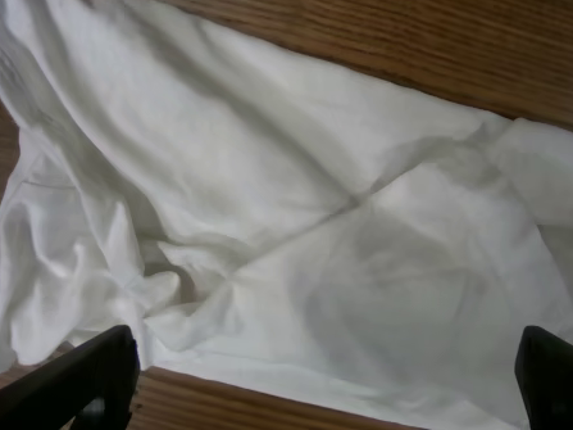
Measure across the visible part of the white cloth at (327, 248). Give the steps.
True size ~ 16.1 cm
Edge pixels: (308, 401), (351, 71)
Apparent size = sqrt((351 - 308)**2 + (401 - 71)**2) = 333 px
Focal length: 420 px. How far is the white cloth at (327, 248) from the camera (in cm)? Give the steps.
Distance from the camera = focal length * true size / apparent size = 420 * 16.1 / 333 = 20.3 cm
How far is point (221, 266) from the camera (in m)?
0.194
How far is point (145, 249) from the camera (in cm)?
19.2
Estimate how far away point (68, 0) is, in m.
0.166
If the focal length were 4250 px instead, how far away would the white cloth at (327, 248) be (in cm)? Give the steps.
Distance from the camera = focal length * true size / apparent size = 4250 * 16.1 / 333 = 205.5 cm
